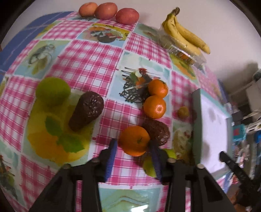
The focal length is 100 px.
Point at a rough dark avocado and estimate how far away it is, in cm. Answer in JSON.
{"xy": [157, 131], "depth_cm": 13.4}
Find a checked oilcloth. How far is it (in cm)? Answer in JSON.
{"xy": [85, 57], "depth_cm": 15.3}
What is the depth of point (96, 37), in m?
0.17
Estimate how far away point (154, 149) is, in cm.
9.0
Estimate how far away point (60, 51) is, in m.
0.14
